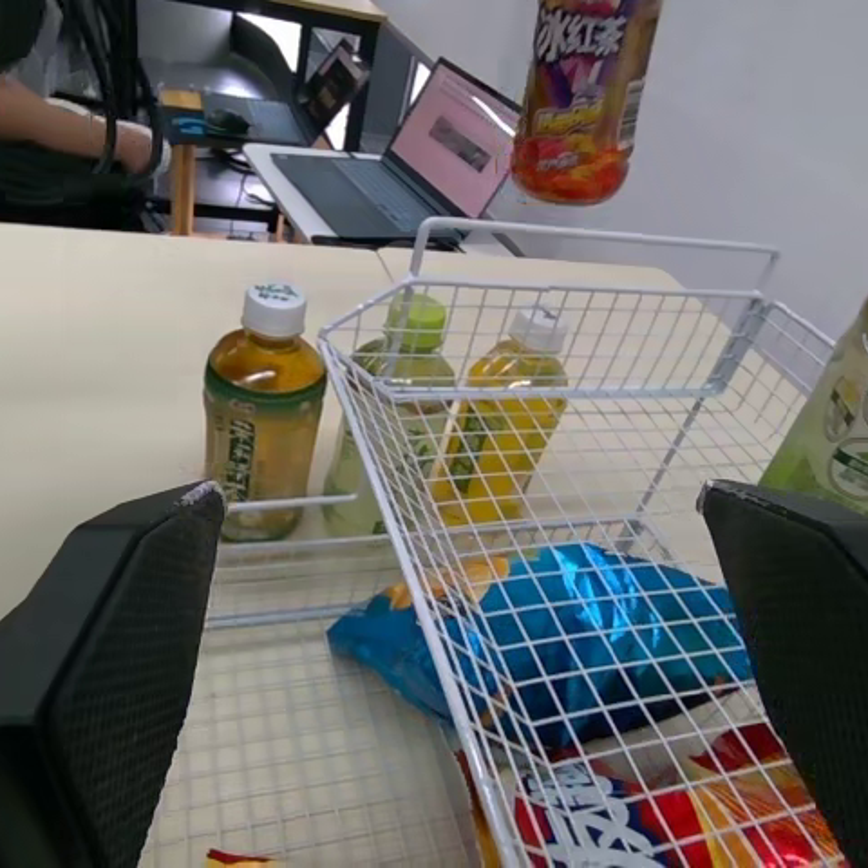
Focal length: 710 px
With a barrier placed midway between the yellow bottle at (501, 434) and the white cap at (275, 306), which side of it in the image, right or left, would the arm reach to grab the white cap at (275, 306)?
left
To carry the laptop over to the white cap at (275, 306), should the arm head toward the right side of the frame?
no
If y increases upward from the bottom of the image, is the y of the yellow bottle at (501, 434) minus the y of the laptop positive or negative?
negative
